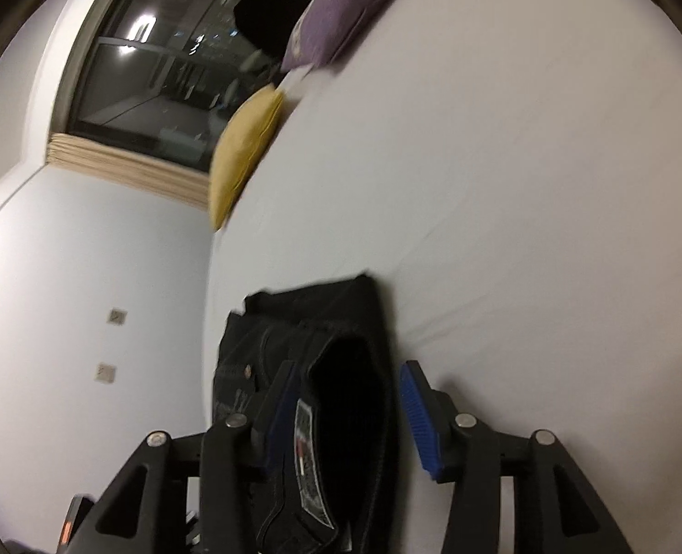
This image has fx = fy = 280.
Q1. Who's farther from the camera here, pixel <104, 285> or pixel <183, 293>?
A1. pixel <183, 293>

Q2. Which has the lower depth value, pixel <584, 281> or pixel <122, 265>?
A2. pixel <584, 281>

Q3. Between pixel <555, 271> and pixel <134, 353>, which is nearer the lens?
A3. pixel <555, 271>

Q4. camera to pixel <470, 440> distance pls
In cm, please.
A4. 6 cm

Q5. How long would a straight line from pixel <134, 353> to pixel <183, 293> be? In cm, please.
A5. 55 cm

